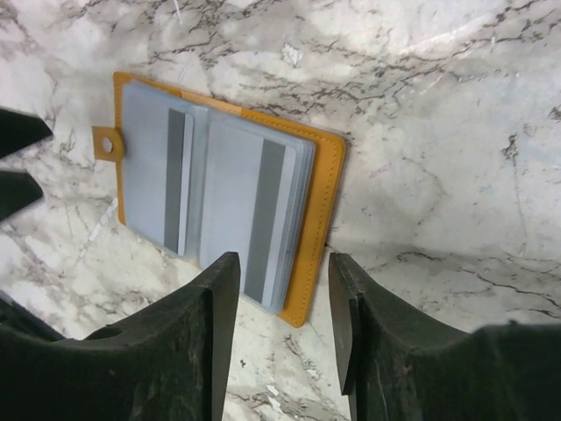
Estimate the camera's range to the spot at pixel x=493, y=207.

0.136m

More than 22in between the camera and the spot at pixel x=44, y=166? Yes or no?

no

